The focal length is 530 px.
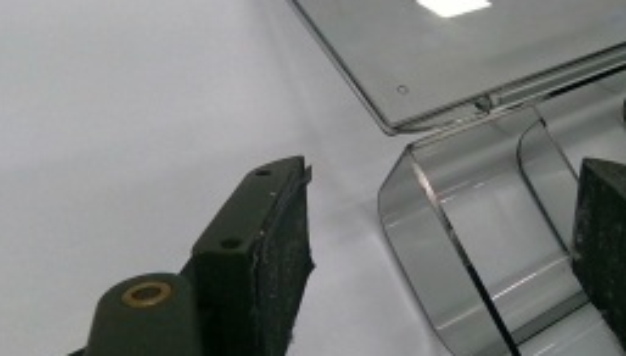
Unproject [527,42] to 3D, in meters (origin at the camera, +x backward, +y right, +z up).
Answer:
(-0.218, 0.092, 0.058)

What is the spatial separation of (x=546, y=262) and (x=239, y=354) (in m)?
0.14

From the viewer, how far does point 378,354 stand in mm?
163

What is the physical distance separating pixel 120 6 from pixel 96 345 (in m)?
0.16

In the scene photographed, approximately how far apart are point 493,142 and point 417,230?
62 mm

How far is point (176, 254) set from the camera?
0.17 metres

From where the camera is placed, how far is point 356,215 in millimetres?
179

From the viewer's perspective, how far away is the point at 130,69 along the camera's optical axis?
188mm

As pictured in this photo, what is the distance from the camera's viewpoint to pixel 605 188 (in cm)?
8.5

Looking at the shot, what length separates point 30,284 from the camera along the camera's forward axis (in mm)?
160

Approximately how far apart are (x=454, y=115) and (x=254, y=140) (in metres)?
0.07

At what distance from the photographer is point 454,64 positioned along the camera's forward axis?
0.682 feet

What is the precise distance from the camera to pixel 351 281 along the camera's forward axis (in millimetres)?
171

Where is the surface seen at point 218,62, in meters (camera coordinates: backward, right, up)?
(-0.194, -0.032, 0.041)

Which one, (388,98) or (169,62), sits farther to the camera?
(169,62)

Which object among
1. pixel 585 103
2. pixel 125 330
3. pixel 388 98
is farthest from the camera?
pixel 585 103

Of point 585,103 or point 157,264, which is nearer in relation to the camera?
point 157,264

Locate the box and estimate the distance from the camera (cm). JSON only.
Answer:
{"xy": [446, 252], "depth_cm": 13.7}
